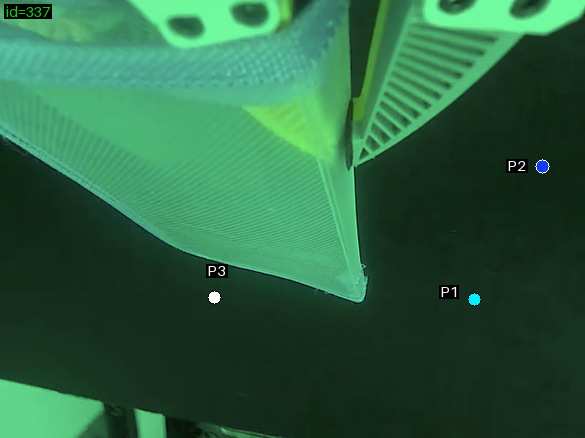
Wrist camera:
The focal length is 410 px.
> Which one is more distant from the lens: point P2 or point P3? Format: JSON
{"estimate": "point P3"}
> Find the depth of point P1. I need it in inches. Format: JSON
{"estimate_in": 12.6}
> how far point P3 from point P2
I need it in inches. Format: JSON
{"estimate_in": 10.6}
